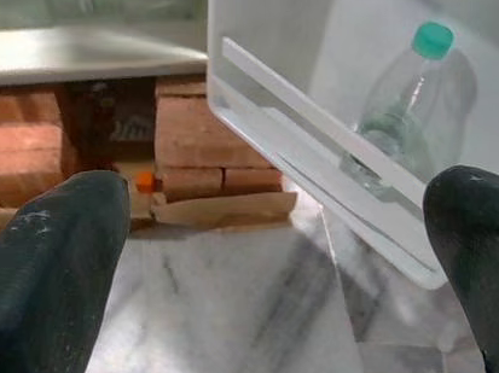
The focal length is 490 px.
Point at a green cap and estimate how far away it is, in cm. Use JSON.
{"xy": [434, 39], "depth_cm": 38.4}
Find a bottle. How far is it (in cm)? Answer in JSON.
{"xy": [415, 111], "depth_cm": 44.7}
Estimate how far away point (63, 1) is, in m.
0.739
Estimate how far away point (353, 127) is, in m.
0.529
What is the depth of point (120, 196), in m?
0.094
